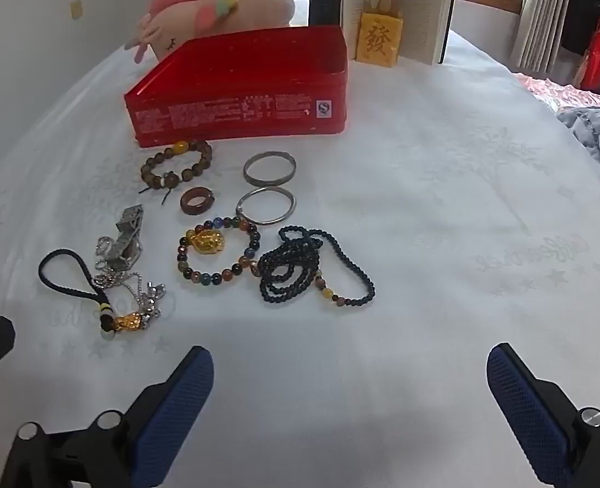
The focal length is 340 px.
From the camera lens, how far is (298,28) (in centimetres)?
44.9

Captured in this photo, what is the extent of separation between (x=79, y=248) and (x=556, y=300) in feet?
1.305

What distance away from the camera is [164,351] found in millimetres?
198

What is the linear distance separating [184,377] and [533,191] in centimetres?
32.9

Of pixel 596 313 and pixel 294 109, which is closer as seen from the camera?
pixel 596 313

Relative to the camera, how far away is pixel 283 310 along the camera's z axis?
0.691 ft

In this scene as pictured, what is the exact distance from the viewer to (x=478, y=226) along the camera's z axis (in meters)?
0.243

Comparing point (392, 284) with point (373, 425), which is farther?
point (392, 284)

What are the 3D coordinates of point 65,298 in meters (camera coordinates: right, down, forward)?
(-0.197, 0.043, 0.231)

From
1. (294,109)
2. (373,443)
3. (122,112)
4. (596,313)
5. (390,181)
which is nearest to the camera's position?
(373,443)

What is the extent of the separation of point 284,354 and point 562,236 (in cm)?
25.0

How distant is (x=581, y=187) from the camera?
27.4cm

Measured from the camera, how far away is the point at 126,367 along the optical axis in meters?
0.191

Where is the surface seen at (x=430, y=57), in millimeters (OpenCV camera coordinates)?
(218, -331, 499)

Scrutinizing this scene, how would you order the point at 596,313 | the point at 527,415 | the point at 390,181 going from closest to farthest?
the point at 527,415 → the point at 596,313 → the point at 390,181

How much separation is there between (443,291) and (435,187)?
0.110m

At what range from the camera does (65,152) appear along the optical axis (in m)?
0.396

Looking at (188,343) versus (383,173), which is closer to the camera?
(188,343)

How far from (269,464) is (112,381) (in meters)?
0.116

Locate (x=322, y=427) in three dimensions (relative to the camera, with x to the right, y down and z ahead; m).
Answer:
(0.009, 0.096, 0.160)

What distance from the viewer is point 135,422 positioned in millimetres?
68

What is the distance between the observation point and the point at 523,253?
222mm

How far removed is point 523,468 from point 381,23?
58.4 centimetres
